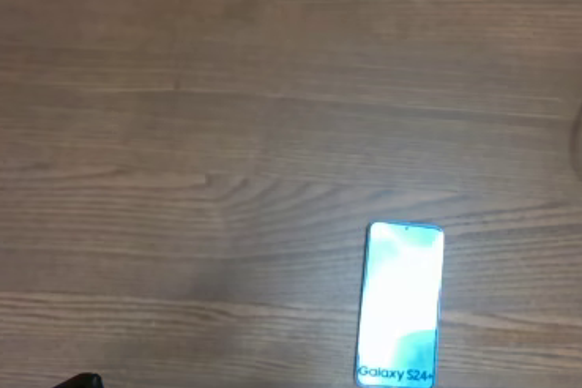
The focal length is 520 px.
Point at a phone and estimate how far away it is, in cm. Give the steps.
Position in the image: (399, 300)
Edge pixels: (362, 303), (439, 309)
Size in pixels = √((439 − 362)² + (309 − 303)²) = 77 px
True size ≈ 7.5 cm
Depth = focal length × true size ÷ size in pixels = 520 × 7.5 ÷ 77 = 50.6 cm
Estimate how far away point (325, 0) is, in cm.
55.7
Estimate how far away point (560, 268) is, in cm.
53.0
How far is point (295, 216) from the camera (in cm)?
50.5
